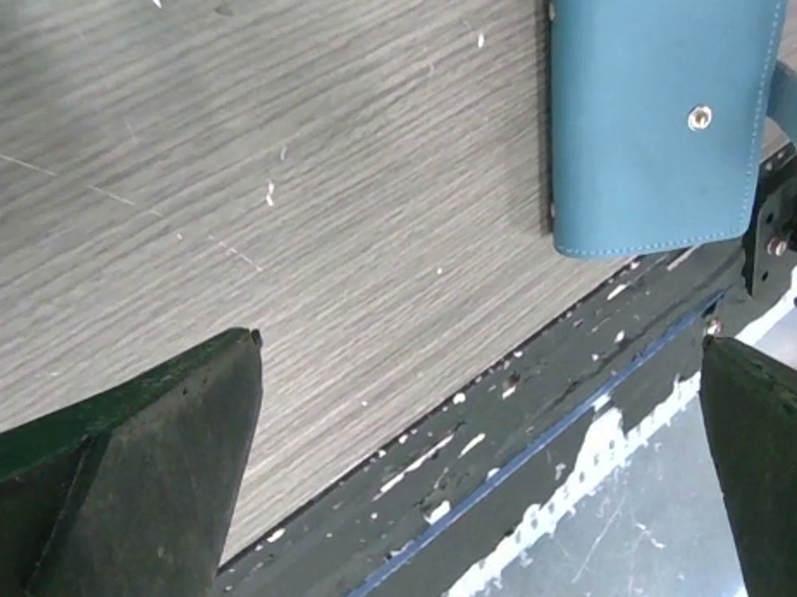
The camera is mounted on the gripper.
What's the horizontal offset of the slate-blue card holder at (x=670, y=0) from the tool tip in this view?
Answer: Right 57 mm
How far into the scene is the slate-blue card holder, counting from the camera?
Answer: 224 mm
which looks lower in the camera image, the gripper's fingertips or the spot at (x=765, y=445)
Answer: The spot at (x=765, y=445)
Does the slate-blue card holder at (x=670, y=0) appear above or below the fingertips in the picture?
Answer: Above
